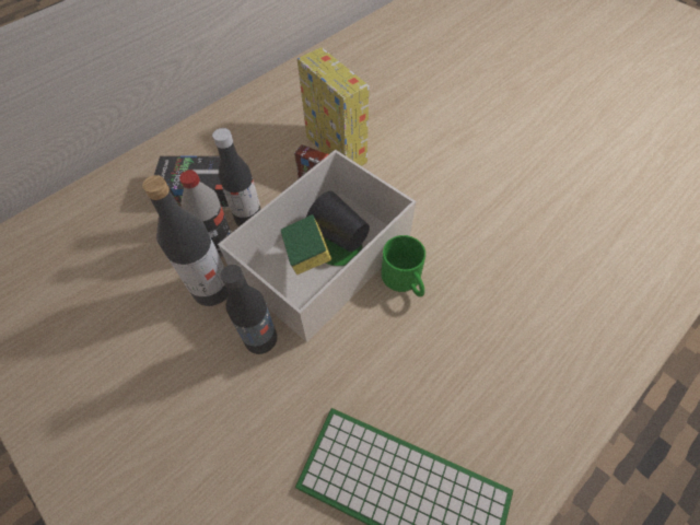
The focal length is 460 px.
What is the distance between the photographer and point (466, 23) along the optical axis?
134.6 centimetres

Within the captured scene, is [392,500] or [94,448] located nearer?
[392,500]

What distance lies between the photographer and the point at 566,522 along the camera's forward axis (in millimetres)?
1275

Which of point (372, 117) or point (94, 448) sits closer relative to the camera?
point (94, 448)

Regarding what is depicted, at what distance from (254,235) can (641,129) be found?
946mm

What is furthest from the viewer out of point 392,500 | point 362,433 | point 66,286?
point 66,286

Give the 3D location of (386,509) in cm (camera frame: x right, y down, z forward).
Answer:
(5.3, 35.9, 67.4)

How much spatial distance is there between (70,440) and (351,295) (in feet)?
1.712

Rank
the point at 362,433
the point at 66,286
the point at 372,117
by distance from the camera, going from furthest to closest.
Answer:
the point at 372,117 → the point at 66,286 → the point at 362,433

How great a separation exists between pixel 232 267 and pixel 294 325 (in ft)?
0.669

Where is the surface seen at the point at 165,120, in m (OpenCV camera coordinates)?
(-0.458, -0.352, 1.149)

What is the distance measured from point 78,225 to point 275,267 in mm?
439

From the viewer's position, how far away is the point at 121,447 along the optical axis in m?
0.740

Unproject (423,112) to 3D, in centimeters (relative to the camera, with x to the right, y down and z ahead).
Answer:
(18.3, -37.3, 114.8)

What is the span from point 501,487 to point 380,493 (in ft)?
0.595

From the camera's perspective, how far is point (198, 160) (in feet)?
3.234

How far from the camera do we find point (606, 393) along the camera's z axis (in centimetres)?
77.5

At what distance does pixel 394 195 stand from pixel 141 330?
0.529 m

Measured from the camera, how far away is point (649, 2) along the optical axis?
4.559 ft

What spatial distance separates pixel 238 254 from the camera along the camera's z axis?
0.859m

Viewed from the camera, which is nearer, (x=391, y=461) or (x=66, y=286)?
(x=391, y=461)

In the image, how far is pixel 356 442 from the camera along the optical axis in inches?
28.47

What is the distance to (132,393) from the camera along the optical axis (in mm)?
786
